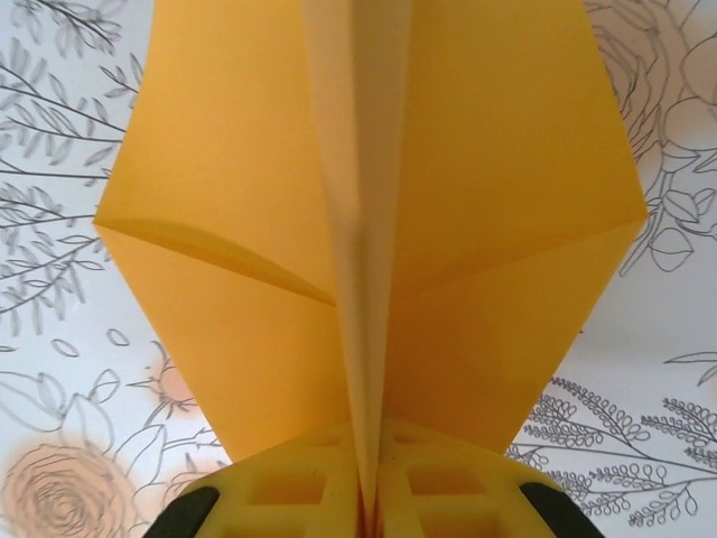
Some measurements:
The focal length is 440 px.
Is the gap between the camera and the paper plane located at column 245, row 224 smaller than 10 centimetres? yes
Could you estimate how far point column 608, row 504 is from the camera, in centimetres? 11 centimetres
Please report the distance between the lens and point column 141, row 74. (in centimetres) 10 centimetres
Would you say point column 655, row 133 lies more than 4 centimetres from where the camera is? yes
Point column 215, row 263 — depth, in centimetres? 9 centimetres
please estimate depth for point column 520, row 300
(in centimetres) 9 centimetres
